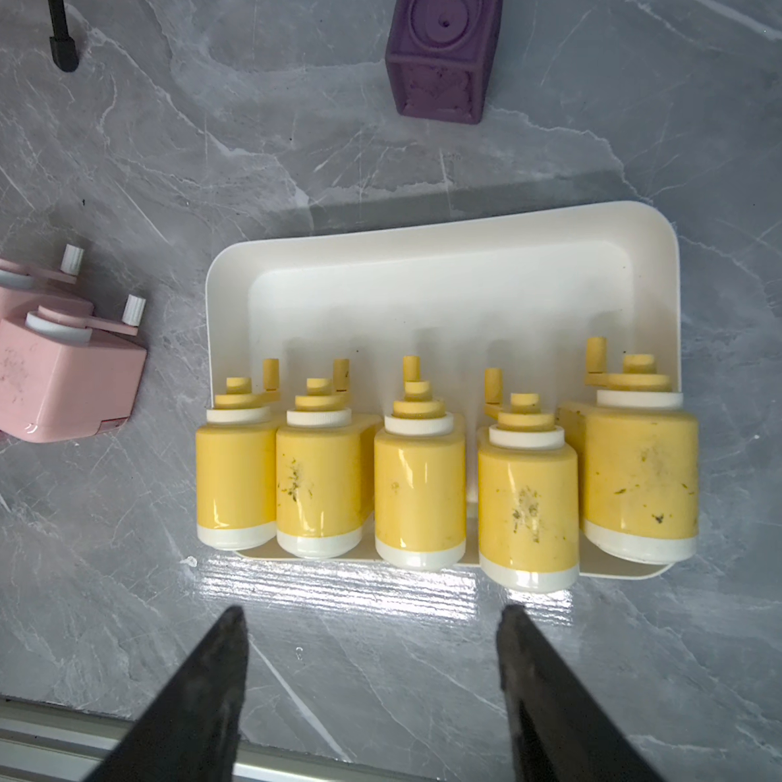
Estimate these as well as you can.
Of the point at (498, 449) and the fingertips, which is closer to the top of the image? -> the point at (498, 449)
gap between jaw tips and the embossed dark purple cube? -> 10 in
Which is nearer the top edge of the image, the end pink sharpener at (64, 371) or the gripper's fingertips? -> the end pink sharpener at (64, 371)
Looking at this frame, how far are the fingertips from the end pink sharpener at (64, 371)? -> 10 in
